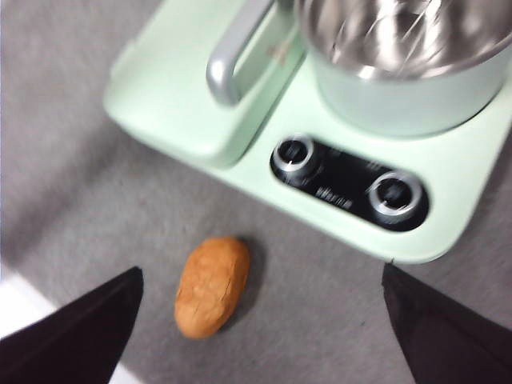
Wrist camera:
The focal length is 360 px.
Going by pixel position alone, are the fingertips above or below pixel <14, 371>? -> Above
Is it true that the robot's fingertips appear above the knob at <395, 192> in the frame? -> No
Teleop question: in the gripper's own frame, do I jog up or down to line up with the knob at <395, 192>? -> Down
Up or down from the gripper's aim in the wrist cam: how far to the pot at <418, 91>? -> Up 4.8 cm
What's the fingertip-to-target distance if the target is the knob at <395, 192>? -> Around 17.0 cm
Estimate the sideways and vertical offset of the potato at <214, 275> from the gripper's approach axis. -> Left 4.2 cm, down 10.8 cm
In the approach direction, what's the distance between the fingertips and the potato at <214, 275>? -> Around 15.9 cm
